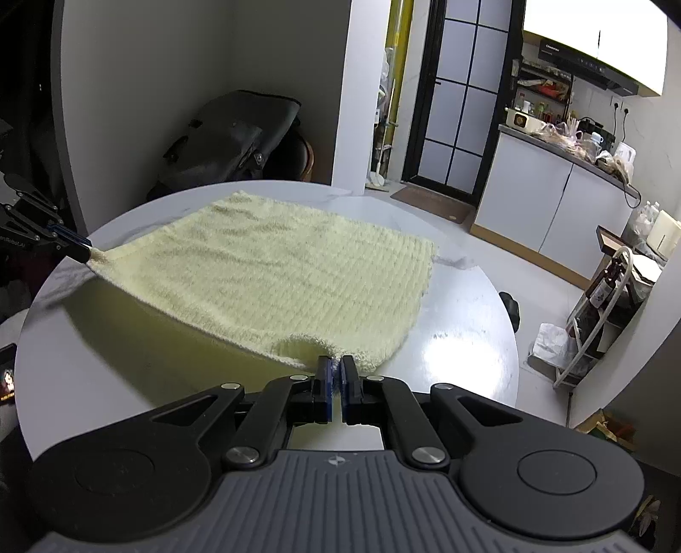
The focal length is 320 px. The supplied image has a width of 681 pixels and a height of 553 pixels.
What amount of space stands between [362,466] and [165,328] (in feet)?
0.706

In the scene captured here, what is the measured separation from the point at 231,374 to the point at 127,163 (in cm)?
81.3

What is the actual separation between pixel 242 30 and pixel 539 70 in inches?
69.90

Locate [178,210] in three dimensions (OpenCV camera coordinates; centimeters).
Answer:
(-22.5, -10.9, 39.5)

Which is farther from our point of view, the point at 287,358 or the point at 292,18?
the point at 292,18

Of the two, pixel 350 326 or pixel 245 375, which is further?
pixel 350 326

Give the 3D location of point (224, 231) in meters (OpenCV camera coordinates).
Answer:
(-0.125, -0.062, 0.326)

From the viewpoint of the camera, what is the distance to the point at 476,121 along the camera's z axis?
1852mm

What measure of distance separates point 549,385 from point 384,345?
45.68 inches

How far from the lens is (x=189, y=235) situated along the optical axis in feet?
1.020

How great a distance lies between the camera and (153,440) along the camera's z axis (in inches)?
2.10

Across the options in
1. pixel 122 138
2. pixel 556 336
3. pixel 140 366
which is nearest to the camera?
pixel 140 366

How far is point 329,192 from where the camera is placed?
48.4 centimetres

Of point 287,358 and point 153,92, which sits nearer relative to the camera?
point 287,358

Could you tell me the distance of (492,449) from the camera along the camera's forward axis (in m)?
0.053

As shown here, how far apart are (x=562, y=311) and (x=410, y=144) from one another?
60.86 inches

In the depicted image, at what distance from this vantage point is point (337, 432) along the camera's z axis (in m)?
0.186

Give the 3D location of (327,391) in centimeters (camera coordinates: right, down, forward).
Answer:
(-0.4, 3.3, 9.6)

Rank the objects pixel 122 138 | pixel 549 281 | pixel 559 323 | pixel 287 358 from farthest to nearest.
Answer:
pixel 549 281 > pixel 559 323 > pixel 122 138 > pixel 287 358

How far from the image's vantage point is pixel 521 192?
151.2 cm

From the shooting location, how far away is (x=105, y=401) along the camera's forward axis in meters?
0.172

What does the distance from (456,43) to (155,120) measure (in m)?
2.050

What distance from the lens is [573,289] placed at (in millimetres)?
1510
